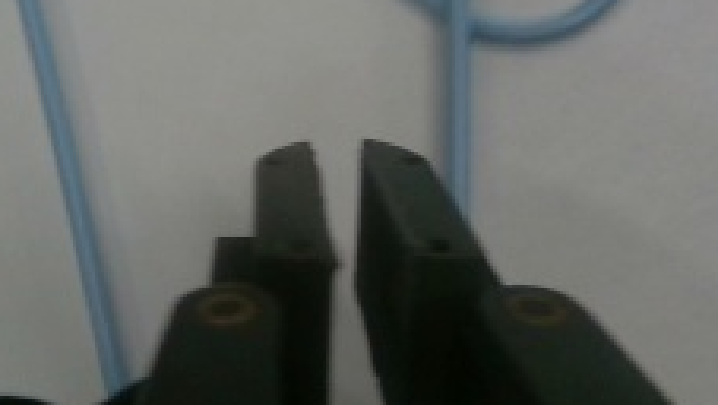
**Question:** What's the distance to the point at (368, 365) from the camera position?
**Answer:** 136 mm.

**Question:** What's the distance to the point at (580, 178) from the camera position?
**Answer:** 143 mm.

**Question:** What's the distance to the point at (90, 390) from the camera position?
**Answer:** 137 mm.

